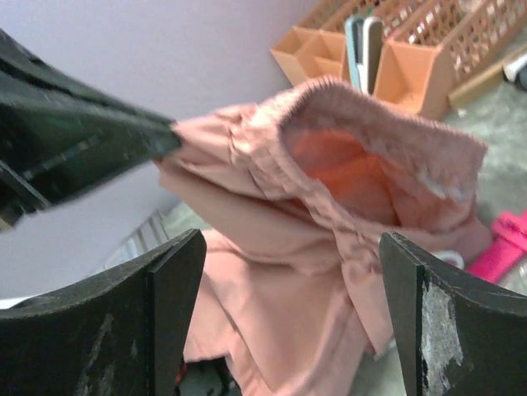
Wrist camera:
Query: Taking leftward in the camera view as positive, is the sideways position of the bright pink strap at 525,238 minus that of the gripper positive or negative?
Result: negative
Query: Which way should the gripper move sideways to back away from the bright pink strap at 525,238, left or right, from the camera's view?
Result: left
